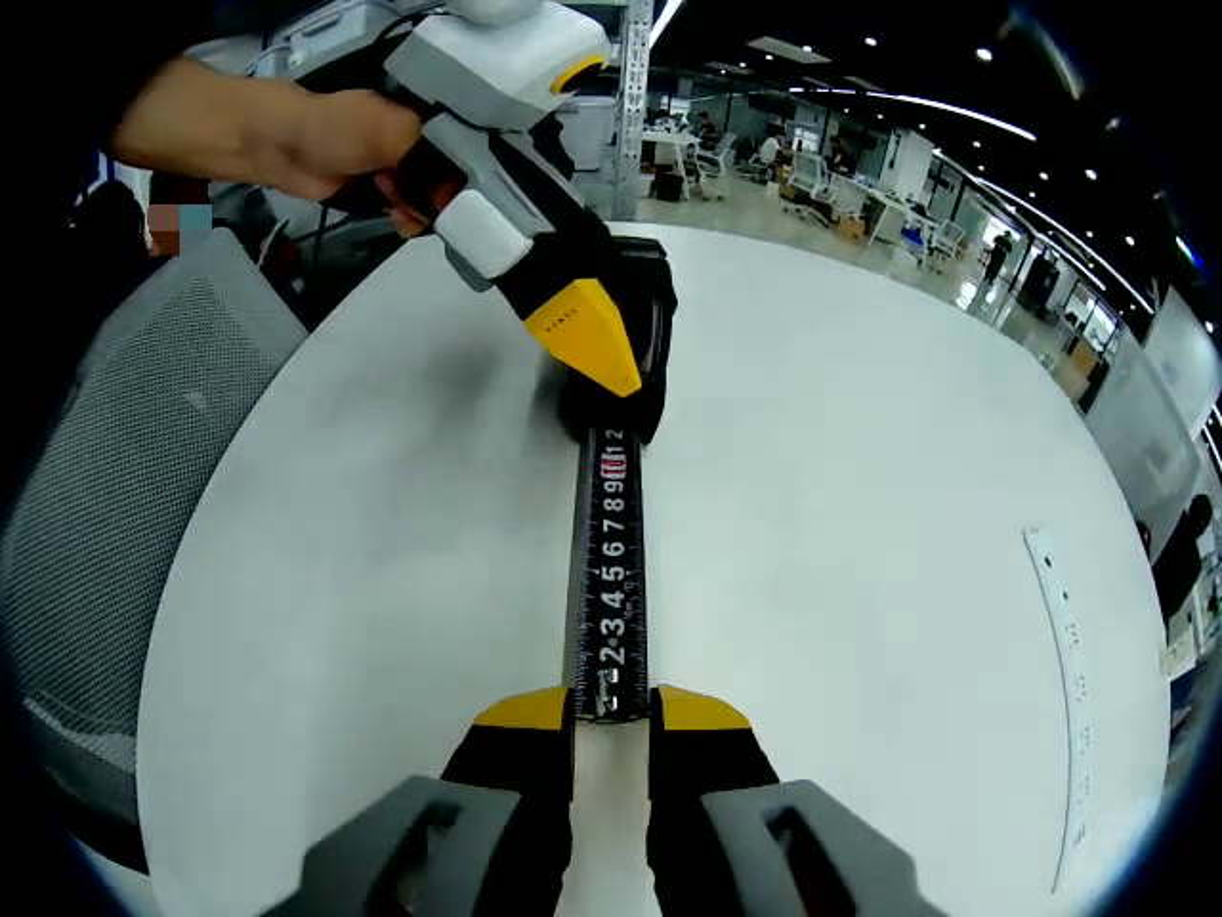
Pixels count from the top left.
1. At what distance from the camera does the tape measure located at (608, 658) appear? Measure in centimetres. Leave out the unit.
11.7
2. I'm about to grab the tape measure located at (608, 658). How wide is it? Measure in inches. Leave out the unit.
1.0
